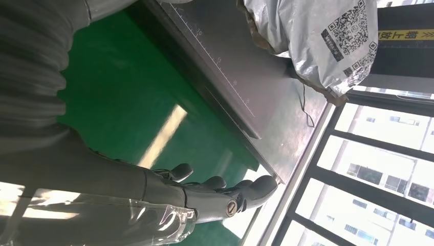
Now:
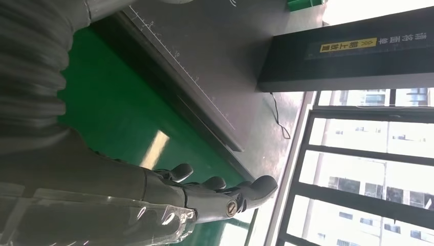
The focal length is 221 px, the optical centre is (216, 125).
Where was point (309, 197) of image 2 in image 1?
[324, 182]
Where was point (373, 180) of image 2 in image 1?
[397, 175]
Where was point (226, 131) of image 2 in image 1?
[244, 118]
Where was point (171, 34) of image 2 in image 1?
[195, 9]
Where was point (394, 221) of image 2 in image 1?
[411, 220]
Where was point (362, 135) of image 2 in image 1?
[395, 126]
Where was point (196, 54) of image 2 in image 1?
[221, 32]
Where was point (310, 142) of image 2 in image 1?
[336, 128]
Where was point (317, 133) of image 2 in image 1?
[346, 119]
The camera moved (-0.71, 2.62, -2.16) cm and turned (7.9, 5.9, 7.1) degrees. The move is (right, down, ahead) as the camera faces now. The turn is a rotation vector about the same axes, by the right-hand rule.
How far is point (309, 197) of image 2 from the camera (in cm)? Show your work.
Same point in image 1: (324, 182)
Lens distortion: small
Corrected for the turn = (324, 182) rotated by (-7.9, -5.9, -7.1) degrees = (309, 200)
Parallax in y = 200 - 197 = 3 px, too small to triangulate
Depth by eye ≈ 305.5 cm
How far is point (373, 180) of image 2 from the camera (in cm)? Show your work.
Same point in image 1: (397, 175)
Lens distortion: small
Corrected for the turn = (397, 175) rotated by (-7.9, -5.9, -7.1) degrees = (373, 182)
Parallax in y = 182 - 180 = 2 px, too small to triangulate
Depth by eye ≈ 287.4 cm
